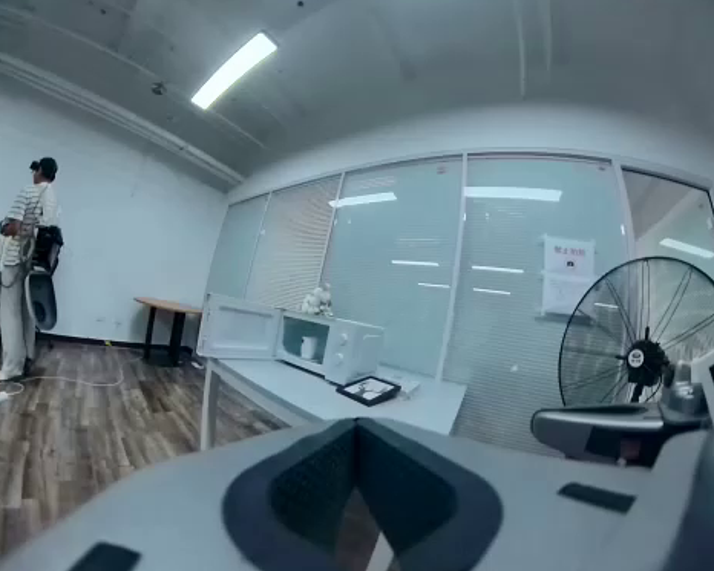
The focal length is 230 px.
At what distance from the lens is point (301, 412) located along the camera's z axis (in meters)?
0.56

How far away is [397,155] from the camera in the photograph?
1861mm

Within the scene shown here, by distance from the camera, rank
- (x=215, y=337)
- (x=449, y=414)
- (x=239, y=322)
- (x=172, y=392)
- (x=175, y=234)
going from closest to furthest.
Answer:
(x=449, y=414) → (x=215, y=337) → (x=239, y=322) → (x=172, y=392) → (x=175, y=234)

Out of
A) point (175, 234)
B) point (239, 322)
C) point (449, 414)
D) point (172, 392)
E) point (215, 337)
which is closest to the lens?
point (449, 414)

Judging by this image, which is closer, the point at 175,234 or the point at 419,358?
the point at 419,358

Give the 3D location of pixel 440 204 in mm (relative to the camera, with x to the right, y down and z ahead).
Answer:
(593, -586, 1577)

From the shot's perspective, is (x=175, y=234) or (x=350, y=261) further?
(x=175, y=234)

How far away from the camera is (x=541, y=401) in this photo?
0.99 meters

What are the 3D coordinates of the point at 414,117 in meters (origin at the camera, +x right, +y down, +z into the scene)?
(0.532, -1.575, 1.897)

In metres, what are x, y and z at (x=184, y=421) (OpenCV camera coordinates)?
(-1.278, 0.983, 1.287)

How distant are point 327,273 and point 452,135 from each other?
1.54m

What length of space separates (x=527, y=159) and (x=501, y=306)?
1.07 m

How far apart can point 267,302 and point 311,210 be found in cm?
101.9

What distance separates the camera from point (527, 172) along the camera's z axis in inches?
51.69

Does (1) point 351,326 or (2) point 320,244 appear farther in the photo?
(2) point 320,244

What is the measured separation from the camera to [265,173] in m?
2.87

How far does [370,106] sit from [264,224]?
1.78m

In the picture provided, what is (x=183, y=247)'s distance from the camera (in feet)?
9.13

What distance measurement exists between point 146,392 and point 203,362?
1221 millimetres

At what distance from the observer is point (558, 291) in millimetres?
1099

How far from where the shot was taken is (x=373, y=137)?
6.797ft

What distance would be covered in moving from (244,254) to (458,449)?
2977mm

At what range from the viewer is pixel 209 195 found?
307.8 cm
